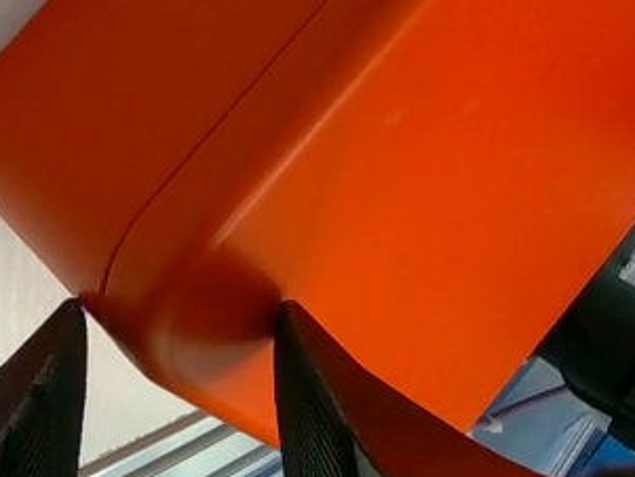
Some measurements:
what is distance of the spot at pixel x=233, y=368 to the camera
~5.6 in
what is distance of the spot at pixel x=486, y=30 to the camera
~5.6 in
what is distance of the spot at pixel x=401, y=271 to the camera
~6.6 in
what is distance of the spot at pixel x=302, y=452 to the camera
~4.3 in
